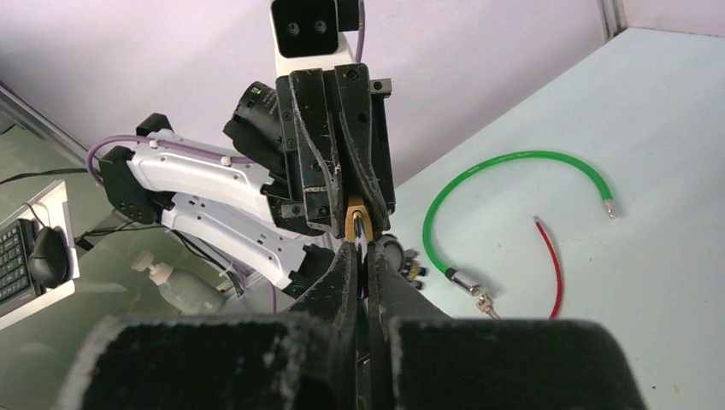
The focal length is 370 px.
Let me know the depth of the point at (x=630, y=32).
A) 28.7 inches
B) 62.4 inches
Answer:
A
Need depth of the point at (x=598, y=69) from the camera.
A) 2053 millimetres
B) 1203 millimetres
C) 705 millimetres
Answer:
C
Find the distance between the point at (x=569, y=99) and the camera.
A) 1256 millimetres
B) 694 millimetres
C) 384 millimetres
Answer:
B
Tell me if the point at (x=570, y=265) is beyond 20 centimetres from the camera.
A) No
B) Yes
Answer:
B
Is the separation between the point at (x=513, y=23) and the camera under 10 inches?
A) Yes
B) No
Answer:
B
